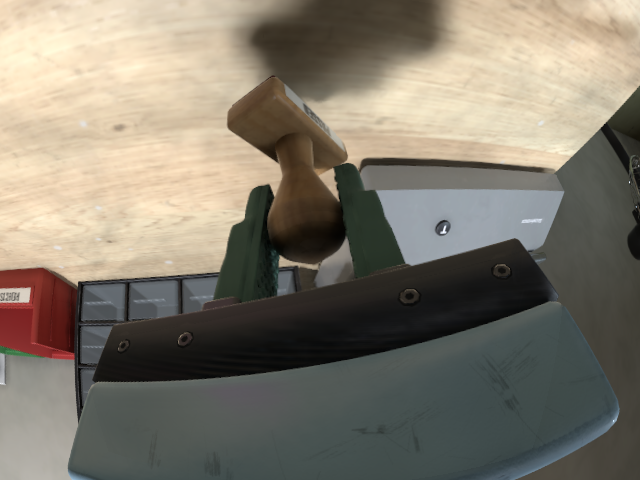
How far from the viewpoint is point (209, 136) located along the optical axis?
0.228m

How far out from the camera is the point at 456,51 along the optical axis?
18.2cm

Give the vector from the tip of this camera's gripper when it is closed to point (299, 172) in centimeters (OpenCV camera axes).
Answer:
(-0.2, -0.4, -2.5)

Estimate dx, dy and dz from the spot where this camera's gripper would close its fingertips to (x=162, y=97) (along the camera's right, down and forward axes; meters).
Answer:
(-0.103, -0.075, 0.032)

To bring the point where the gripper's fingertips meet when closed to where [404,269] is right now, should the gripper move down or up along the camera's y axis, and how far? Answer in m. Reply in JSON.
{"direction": "down", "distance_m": 0.030}

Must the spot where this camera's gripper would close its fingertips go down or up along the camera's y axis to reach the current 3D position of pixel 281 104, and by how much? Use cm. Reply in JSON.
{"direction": "up", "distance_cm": 3.2}

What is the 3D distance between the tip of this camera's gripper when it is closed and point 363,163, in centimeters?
16.1

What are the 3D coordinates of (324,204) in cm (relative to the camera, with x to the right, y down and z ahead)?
(0.2, -1.3, 11.3)

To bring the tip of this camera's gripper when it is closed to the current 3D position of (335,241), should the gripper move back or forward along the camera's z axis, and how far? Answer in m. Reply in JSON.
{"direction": "back", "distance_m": 0.035}

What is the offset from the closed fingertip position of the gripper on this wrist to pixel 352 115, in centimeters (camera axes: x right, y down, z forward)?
(3.2, -7.6, 8.4)

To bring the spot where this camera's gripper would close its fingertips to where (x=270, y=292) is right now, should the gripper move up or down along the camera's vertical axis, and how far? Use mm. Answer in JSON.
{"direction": "down", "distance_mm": 42}

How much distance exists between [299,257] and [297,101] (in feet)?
0.223

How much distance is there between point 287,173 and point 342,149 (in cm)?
4.2

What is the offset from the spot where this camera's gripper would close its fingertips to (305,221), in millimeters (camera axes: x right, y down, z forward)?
(2, 17, -41)

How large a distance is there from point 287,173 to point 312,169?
0.011 metres

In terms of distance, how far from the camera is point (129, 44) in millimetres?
138

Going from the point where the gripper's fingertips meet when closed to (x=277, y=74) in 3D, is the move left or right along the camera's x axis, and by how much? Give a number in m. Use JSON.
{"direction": "left", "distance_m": 0.022}

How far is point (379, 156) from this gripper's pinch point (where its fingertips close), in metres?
0.162

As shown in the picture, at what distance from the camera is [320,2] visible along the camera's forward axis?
144mm

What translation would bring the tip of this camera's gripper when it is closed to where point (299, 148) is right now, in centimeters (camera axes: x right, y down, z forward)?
(-0.2, -1.7, -1.7)
